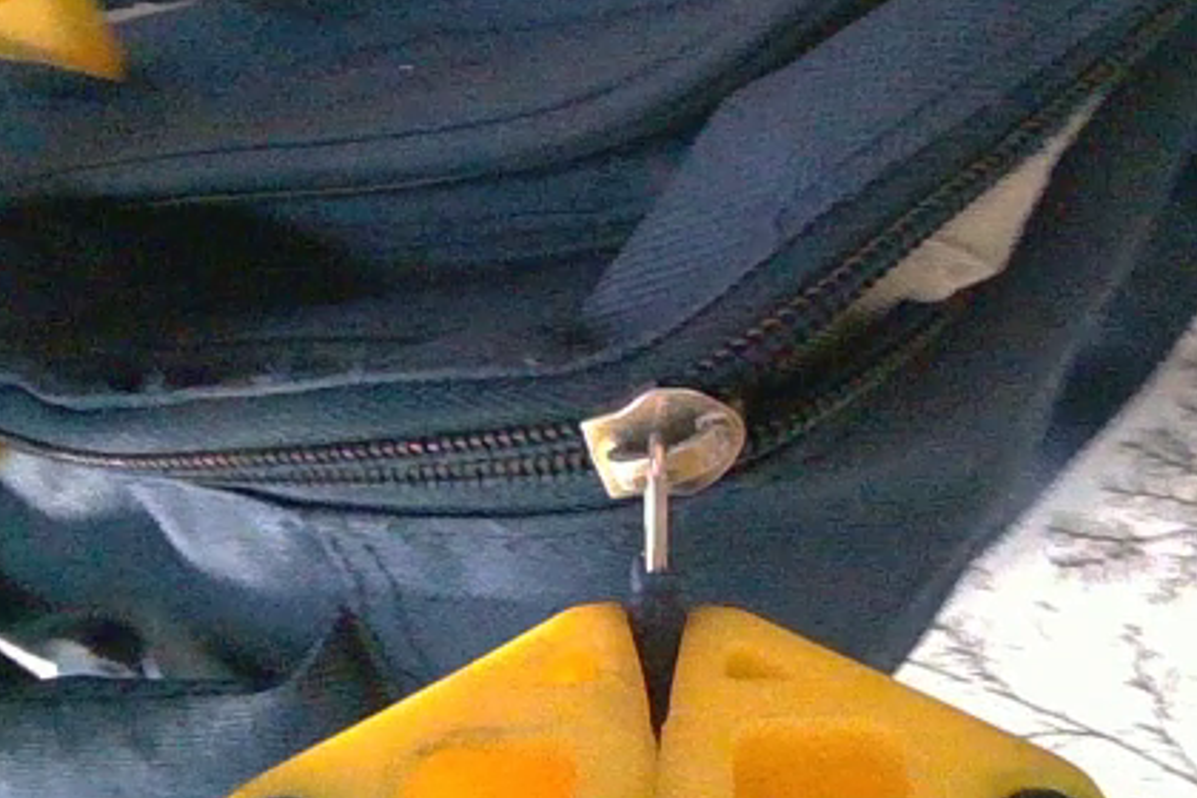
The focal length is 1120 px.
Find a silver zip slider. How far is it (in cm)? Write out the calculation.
Pixel: (699, 431)
Opposite edges: (598, 476), (735, 411)
Apparent size = sqrt((735 - 598)**2 + (476 - 411)**2) = 152 px
Physical size ~ 1.3 cm
Distance = focal length * physical size / apparent size = 1120 * 1.3 / 152 = 9.6 cm
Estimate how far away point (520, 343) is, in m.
0.098
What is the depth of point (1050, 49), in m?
0.102
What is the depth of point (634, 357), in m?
0.095
